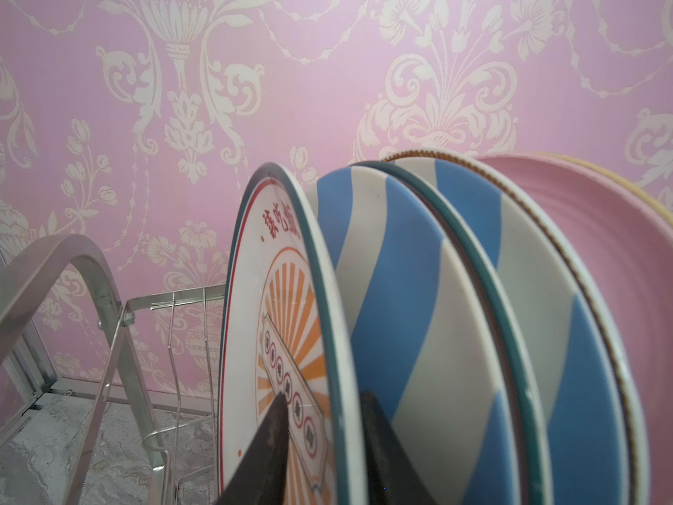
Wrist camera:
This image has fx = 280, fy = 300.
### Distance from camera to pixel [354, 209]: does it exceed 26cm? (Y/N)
N

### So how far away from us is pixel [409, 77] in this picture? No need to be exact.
The camera is 29cm from pixel [409, 77].

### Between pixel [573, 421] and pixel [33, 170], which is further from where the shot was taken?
My answer is pixel [33, 170].

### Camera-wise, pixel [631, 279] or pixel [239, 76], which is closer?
Pixel [631, 279], by the look of it.

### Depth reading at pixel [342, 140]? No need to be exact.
Maybe 31cm.

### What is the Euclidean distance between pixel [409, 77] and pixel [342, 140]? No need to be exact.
About 9cm.

